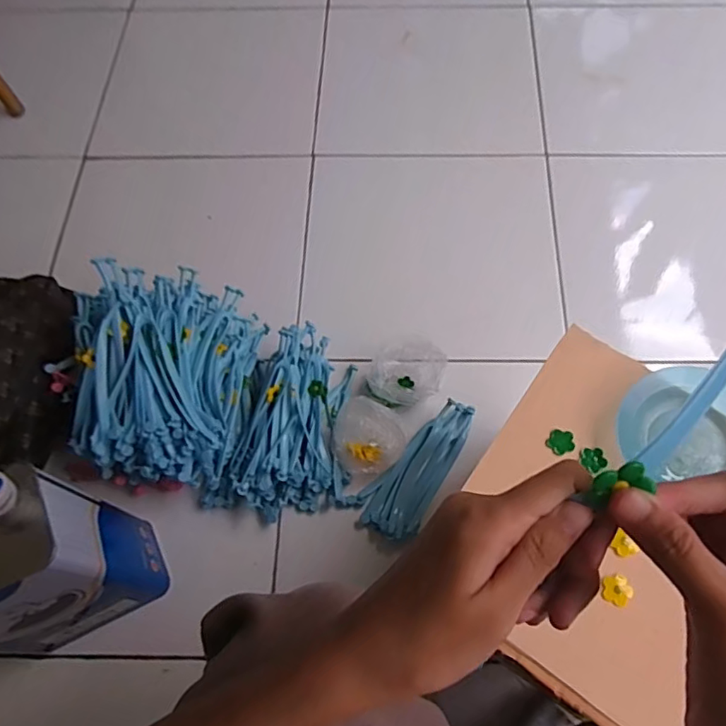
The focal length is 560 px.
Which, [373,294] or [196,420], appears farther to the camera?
[373,294]

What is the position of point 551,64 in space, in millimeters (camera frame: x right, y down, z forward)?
(356, -536, 1084)

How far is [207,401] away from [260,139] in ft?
2.625

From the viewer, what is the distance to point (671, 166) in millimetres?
825

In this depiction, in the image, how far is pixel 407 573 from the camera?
20.5 centimetres

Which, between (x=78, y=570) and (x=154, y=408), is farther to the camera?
(x=154, y=408)

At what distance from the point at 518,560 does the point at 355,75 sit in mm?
1230

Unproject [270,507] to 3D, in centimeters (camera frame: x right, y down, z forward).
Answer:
(-11.3, 18.9, 69.2)

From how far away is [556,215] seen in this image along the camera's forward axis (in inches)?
36.08

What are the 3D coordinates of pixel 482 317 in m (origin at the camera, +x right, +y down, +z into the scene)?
(0.188, -0.059, 0.856)

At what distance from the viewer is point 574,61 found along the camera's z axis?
108.1cm

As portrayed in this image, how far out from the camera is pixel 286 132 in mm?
1291

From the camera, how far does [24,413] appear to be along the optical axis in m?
0.686

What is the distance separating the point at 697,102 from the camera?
3.261ft

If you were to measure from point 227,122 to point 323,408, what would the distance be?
81.6cm

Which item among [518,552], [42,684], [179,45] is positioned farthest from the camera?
[179,45]

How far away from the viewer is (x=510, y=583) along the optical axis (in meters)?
0.189

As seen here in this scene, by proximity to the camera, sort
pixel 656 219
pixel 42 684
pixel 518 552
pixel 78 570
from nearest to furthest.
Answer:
pixel 518 552
pixel 78 570
pixel 42 684
pixel 656 219

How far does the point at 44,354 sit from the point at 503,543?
684 mm

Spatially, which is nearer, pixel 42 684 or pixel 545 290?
pixel 42 684

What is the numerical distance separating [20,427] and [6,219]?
52.3cm

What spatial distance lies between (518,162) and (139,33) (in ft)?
2.454

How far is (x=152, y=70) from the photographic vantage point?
1.195 m
